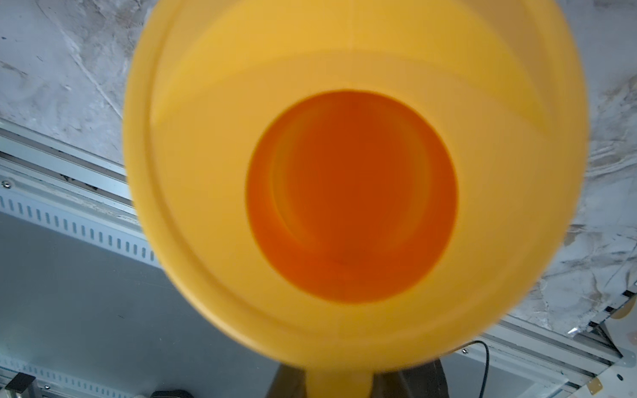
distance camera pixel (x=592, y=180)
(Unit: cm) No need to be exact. 26 centimeters.
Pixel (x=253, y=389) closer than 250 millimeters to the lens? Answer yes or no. No.
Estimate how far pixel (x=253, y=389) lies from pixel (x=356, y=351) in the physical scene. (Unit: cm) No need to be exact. 54 centimeters.
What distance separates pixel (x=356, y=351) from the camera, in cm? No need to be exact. 6 centimeters.
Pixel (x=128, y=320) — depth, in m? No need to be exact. 0.47 meters.
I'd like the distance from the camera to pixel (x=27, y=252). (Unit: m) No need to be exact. 0.42 meters.
